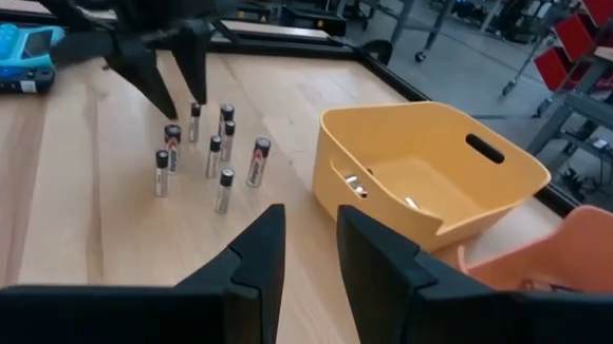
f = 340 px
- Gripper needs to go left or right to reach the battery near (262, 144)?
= left
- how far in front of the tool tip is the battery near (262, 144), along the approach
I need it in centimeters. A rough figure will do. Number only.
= 19
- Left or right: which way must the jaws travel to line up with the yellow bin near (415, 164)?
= right
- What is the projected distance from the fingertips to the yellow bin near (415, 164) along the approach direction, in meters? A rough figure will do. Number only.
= 0.29
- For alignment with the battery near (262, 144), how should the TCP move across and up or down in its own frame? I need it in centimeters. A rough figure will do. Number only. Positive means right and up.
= (-3, -4)
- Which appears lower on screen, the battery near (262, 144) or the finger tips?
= the finger tips
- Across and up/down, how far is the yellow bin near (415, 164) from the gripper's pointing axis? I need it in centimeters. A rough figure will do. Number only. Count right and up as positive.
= (15, -10)
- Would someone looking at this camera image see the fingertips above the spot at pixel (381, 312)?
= yes
